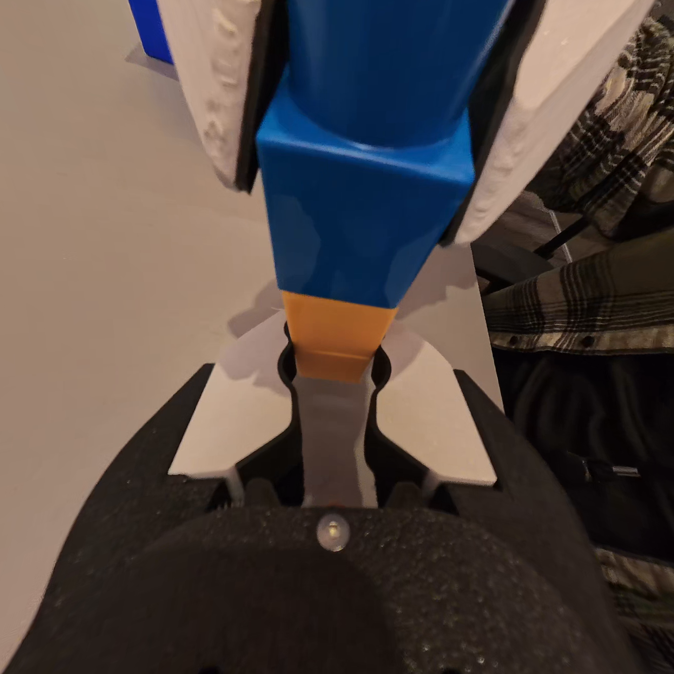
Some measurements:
[INFO] the spot at pixel <335, 490> z-depth: 191 mm
[INFO] the spot at pixel <355, 427> depth from viewpoint: 213 mm
[INFO] distance camera to the spot at pixel <290, 541>: 48 mm
[INFO] more distant: the spot at pixel <4, 384> or the spot at pixel <248, 391>: The spot at pixel <4, 384>
[INFO] lens-to-spot at pixel <528, 244> distance: 1760 mm
